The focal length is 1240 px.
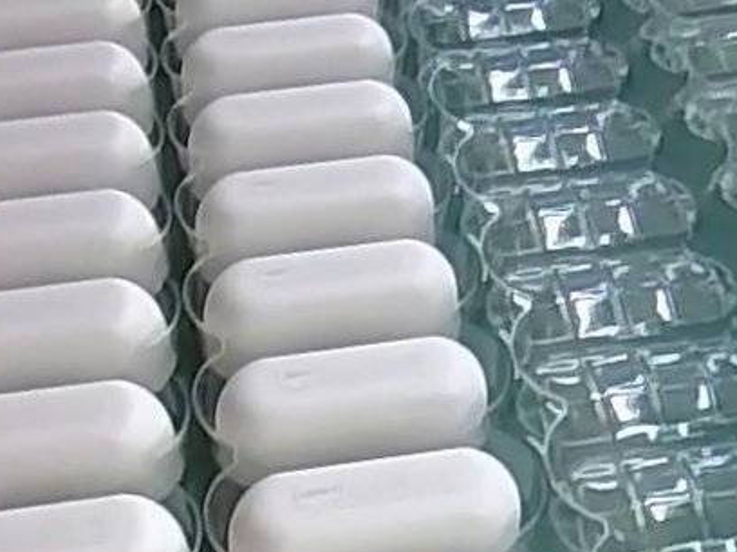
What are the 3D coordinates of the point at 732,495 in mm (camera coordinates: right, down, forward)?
(86, 52, 301)

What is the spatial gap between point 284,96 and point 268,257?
0.201 feet

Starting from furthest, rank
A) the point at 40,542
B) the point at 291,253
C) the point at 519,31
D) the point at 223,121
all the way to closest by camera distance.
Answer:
the point at 519,31 > the point at 223,121 > the point at 291,253 > the point at 40,542

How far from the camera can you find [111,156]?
340 millimetres

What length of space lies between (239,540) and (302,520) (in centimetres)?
1.4

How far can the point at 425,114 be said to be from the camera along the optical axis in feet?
1.16

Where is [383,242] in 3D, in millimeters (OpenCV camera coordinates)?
(4, -9, 316)

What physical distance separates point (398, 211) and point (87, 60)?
109 millimetres

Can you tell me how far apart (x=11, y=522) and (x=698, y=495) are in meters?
0.16

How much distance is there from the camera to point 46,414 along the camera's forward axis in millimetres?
281

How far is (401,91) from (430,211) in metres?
0.05

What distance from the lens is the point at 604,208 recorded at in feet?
1.18

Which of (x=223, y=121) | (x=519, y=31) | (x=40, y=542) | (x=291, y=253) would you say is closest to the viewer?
(x=40, y=542)

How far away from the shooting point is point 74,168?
0.33 m

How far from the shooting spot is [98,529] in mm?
263

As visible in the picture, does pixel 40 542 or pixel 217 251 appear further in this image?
pixel 217 251

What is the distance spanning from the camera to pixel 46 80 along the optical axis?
0.36 meters

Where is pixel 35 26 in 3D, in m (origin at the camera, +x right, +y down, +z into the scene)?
(-0.102, -0.077, 0.374)

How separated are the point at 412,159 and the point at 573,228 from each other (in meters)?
0.05

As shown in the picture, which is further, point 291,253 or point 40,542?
point 291,253

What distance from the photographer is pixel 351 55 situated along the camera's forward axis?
14.22 inches

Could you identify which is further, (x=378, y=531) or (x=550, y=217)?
(x=550, y=217)

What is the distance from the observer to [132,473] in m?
0.28
